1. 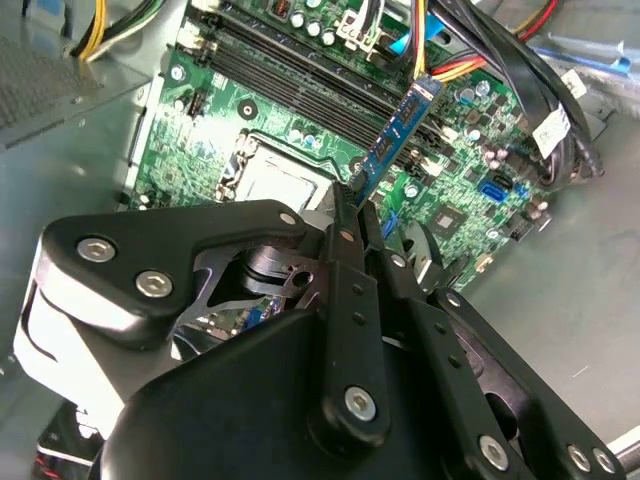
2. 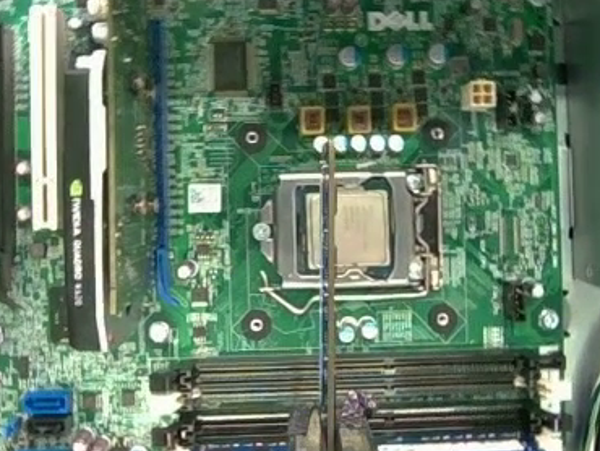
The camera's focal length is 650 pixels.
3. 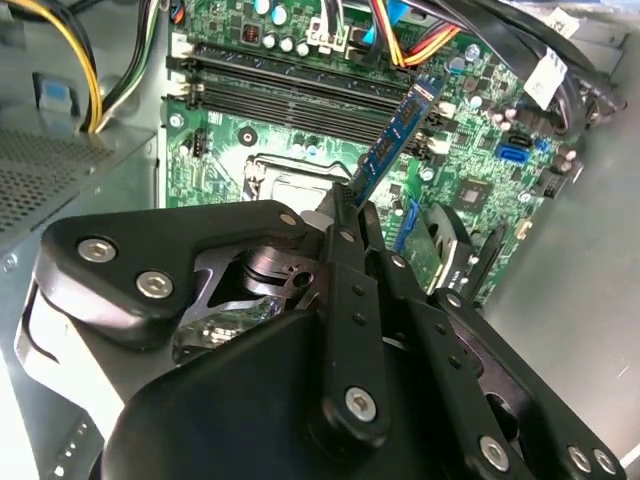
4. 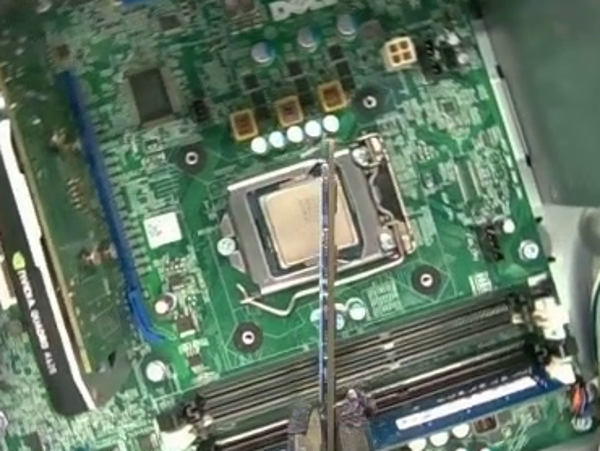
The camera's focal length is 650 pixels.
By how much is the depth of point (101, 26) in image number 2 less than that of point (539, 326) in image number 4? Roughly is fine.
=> 7 centimeters
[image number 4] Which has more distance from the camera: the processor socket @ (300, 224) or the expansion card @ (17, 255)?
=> the processor socket
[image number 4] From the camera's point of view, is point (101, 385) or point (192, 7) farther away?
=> point (192, 7)
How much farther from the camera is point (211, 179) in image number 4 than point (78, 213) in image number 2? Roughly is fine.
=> 7 centimeters
